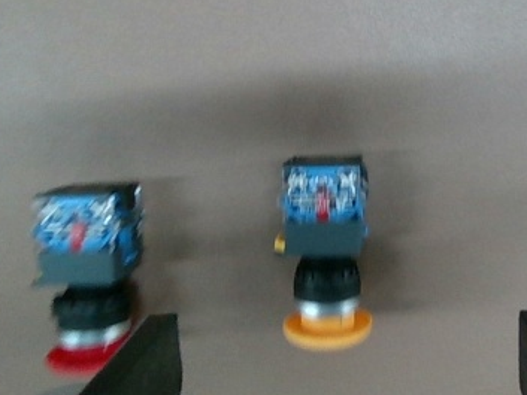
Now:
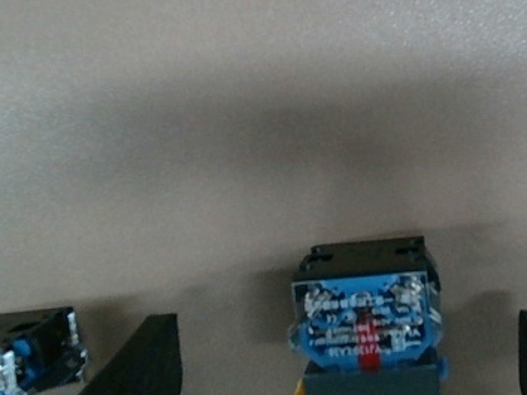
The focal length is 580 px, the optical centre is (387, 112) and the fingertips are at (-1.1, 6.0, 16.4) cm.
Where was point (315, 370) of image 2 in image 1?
[291, 221]
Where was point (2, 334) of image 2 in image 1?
[103, 187]
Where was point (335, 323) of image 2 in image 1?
[305, 193]
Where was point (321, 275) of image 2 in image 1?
[298, 164]
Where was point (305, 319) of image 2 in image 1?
[287, 190]
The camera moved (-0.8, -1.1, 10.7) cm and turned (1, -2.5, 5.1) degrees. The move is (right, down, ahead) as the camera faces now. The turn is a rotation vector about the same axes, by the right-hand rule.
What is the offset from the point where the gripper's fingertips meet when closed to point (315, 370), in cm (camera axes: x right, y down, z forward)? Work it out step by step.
In image 1: (291, 221)
Lens distortion: small
With the camera's turn undone = (291, 221) rotated by (-1, 2.5, -5.1) degrees = (327, 238)
Disparity in y = 238 - 370 = -132 px
Pixels from centre = 238 - 112 = 126 px
Depth = (focal length * move down - pixels from centre * move ahead) / disparity = (580 * (-1.1) - 126 * 10.7) / (-132) = (-638 - 1348.2) / (-132) = -1986.2 / (-132) = 15.0 cm
Right of the camera = (x - centre x) * depth / focal length = (315 - 387) * 15.0 / 580 = -1.9 cm
Down from the camera = (y - centre y) * depth / focal length = (370 - 112) * 15.0 / 580 = 6.7 cm
From the fingertips = (right, down, depth) - fingertips = (-1.9, 6.7, 15.0) - (-1.1, 6.0, 16.4) = (-0.8, 0.7, -1.4) cm
Would closing now pinch that exact spot? yes
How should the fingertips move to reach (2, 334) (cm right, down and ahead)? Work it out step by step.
In image 1: (103, 187)
Lens distortion: small
With the camera's turn undone = (103, 187) rotated by (-1, 2.5, -5.1) degrees = (141, 219)
Disparity in x = 141 - 2 = 139 px
Pixels from centre = 141 - 387 = -246 px
Depth = (focal length * move right - pixels from centre * move ahead) / disparity = (580 * (-0.8) - (-246) * 10.7) / 139 = (-464 - (-2632.2)) / 139 = 2168.2 / 139 = 15.6 cm
Right of the camera: about -10.5 cm
Down from the camera: about 6.1 cm
From the fingertips = (right, down, depth) - fingertips = (-10.5, 6.1, 15.6) - (-1.1, 6.0, 16.4) = (-9.4, 0.1, -0.8) cm
Would closing now pinch that exact spot? no
